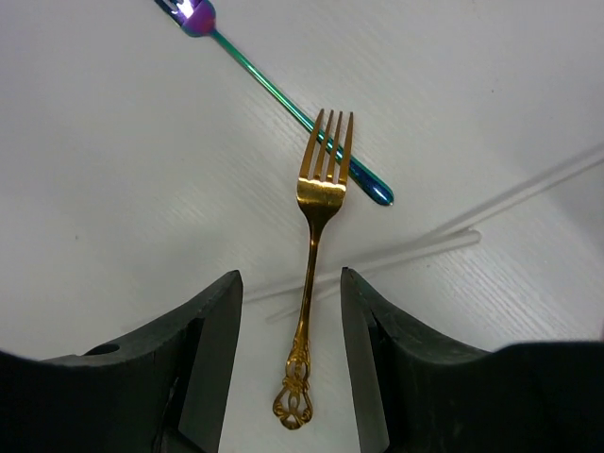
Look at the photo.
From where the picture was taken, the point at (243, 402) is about 9.5 in away.
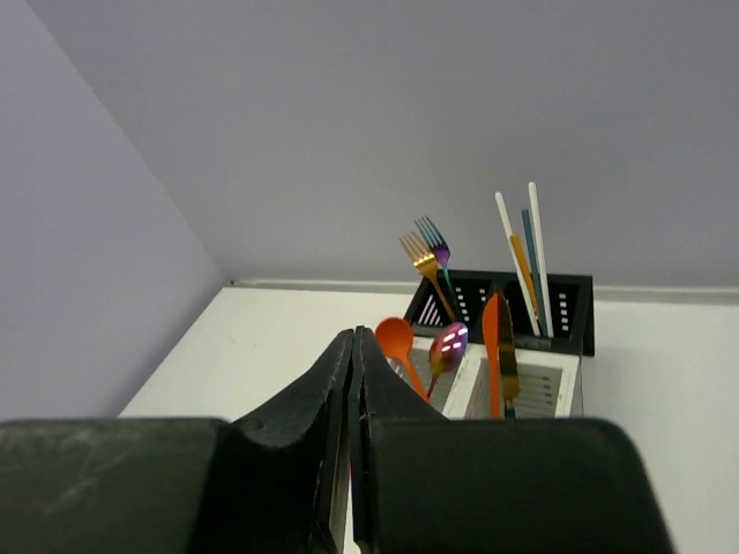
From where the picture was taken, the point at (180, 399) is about 28.2 in away.
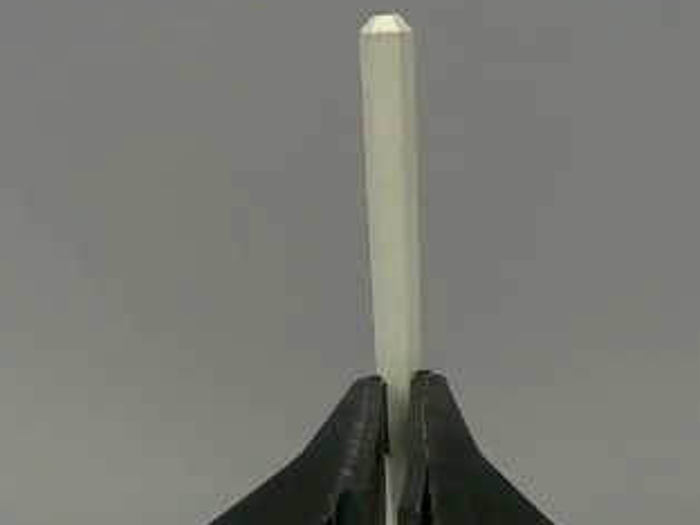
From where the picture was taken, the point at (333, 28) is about 13.1 in away.
